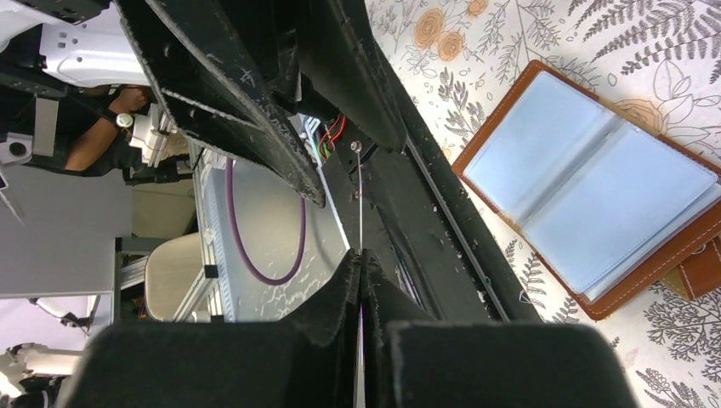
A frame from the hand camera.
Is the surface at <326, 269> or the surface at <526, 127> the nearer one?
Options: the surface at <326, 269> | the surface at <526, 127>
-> the surface at <526, 127>
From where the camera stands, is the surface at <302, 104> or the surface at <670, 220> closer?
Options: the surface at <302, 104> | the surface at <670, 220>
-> the surface at <670, 220>
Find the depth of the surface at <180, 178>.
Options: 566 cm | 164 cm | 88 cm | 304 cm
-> 164 cm
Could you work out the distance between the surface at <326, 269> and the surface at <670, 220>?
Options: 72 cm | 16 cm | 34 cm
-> 34 cm
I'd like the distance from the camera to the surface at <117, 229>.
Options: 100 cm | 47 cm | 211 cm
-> 211 cm
